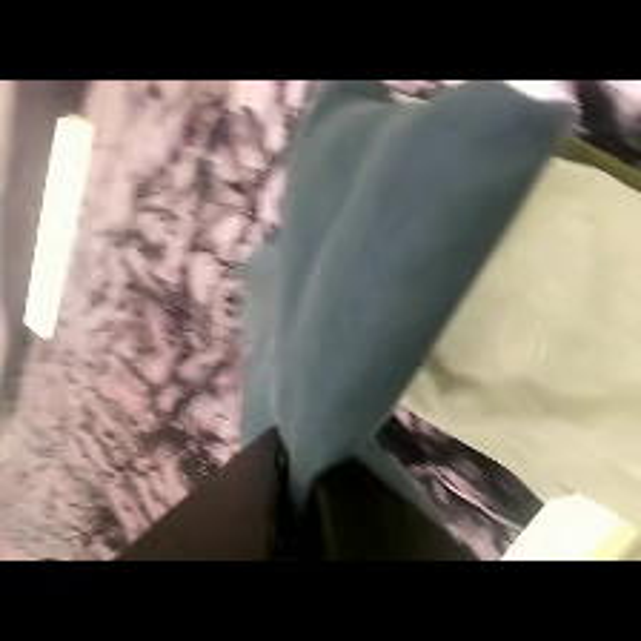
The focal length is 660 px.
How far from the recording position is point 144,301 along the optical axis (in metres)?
0.637

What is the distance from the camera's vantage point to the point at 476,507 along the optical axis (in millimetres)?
499

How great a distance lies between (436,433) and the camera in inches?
20.01

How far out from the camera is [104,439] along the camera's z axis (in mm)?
717

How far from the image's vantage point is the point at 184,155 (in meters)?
0.572

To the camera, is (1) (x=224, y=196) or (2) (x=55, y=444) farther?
(2) (x=55, y=444)

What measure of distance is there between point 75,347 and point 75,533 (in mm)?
233

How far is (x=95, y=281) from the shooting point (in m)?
0.669

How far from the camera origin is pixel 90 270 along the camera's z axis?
0.670 metres

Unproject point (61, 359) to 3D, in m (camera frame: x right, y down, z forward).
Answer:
(-0.241, 0.003, 0.729)

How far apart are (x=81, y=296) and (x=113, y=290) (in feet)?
0.160

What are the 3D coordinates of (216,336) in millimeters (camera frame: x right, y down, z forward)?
(-57, -18, 600)

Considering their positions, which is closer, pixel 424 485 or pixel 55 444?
pixel 424 485

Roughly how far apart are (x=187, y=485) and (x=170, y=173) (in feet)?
0.990

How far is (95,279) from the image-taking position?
66.8 centimetres

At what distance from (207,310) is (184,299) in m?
0.027

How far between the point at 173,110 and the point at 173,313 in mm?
180

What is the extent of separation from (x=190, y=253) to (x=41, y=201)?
20.4 cm

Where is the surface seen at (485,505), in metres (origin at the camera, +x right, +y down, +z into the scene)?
(0.155, 0.112, 0.495)

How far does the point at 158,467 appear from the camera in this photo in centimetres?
67.7
